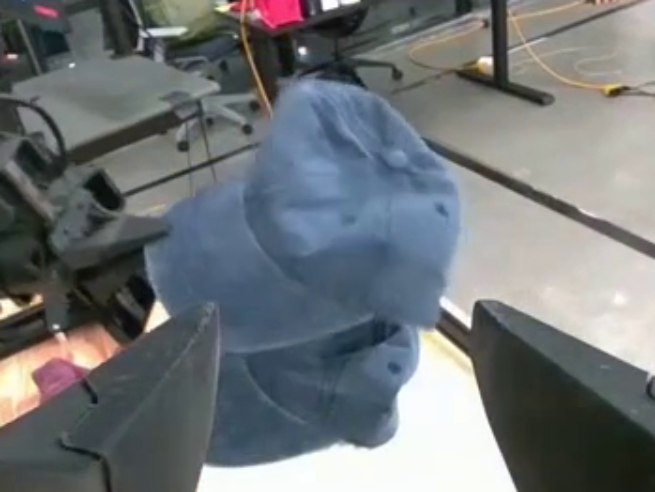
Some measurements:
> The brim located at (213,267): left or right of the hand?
left
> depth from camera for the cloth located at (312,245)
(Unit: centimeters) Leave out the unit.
36.5
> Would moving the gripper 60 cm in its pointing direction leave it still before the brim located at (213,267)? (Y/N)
N
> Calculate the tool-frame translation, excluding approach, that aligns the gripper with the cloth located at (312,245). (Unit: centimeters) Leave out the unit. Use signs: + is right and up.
[-0.2, -8.7]
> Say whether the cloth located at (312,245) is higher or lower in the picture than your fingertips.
higher
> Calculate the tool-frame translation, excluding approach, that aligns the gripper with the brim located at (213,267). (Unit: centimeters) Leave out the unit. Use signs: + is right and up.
[-6.5, -11.2]
